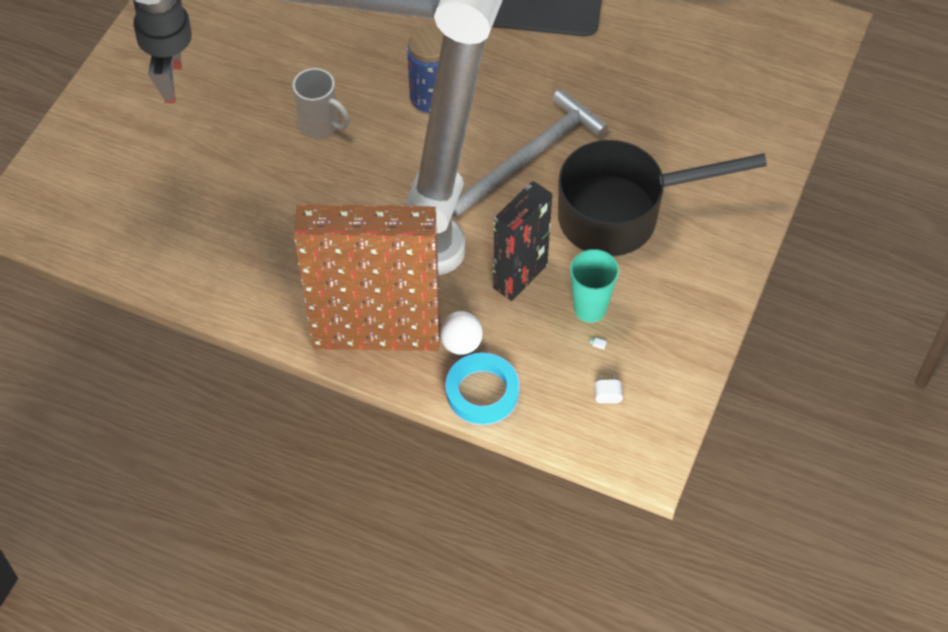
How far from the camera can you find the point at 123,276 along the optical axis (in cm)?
260.0

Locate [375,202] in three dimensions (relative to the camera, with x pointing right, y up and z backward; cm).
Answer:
(-16.4, 18.9, -267.8)

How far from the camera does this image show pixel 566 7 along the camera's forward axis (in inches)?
114.09

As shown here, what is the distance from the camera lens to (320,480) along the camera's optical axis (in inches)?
133.79

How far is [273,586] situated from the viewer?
128.78 inches

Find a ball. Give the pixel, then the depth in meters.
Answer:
(460, 333), 2.470 meters

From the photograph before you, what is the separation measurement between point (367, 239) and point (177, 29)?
41.8cm

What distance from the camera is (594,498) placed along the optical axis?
3.376 m

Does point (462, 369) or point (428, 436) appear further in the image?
point (428, 436)

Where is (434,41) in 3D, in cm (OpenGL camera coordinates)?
(-6.5, 45.7, -267.2)

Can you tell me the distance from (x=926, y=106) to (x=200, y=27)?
192.1cm

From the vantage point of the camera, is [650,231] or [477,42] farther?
[650,231]

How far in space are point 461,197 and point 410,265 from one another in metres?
0.363

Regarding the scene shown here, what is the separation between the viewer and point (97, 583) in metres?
3.275

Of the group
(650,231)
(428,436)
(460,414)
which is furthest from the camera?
(428,436)

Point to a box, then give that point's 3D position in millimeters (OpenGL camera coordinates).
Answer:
[369,276], at (-153, 59, -2346)

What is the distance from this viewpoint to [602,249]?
8.541 ft

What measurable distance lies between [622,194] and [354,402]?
1040 mm

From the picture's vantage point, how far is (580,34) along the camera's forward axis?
2867mm
